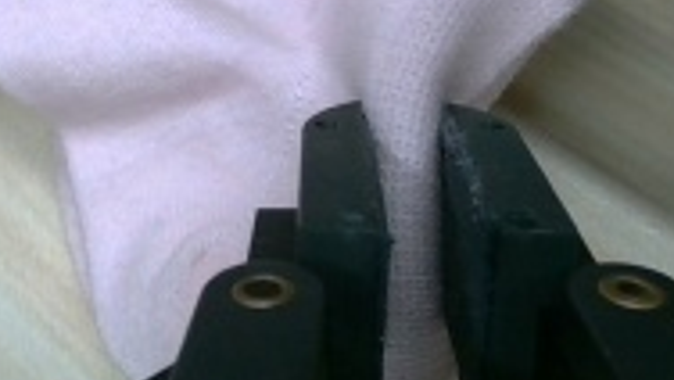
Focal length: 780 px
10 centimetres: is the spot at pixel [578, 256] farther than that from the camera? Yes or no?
no
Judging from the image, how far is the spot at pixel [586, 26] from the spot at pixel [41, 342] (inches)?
approx. 4.3 inches
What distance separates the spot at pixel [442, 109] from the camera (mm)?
approx. 89 millimetres
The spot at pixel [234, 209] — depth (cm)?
approx. 9.9 centimetres
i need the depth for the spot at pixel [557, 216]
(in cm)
approx. 7.4 centimetres
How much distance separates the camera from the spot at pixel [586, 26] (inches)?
approx. 5.3 inches
